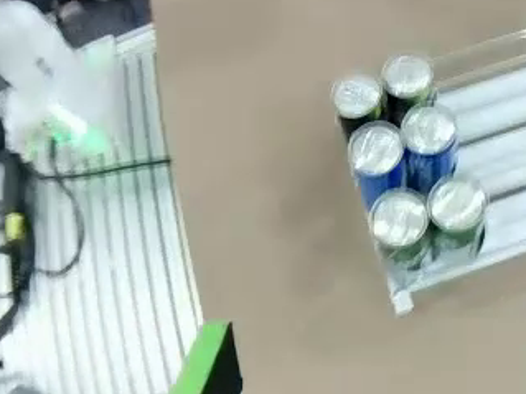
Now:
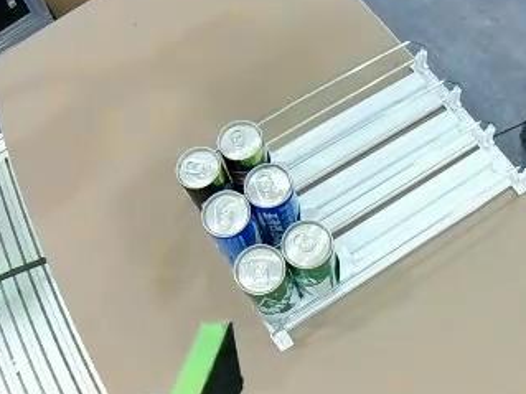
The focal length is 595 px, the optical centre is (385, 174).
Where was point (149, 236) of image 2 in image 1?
[285, 158]
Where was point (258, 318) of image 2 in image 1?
[382, 272]
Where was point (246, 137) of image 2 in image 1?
[415, 73]
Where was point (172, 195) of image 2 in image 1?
[321, 118]
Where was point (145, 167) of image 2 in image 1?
[298, 85]
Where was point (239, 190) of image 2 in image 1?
[395, 129]
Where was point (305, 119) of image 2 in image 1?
[480, 70]
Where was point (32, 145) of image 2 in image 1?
[181, 40]
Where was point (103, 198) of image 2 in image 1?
[245, 108]
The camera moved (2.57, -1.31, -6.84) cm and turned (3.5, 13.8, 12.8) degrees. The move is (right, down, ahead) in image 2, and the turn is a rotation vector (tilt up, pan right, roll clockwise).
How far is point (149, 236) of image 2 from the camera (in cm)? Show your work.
In image 1: (285, 158)
Lens distortion: too large to triangulate
Depth by eye ≈ 73.0 cm
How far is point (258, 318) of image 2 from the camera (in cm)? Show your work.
In image 1: (382, 272)
Lens distortion: too large to triangulate
Depth by eye ≈ 68.8 cm
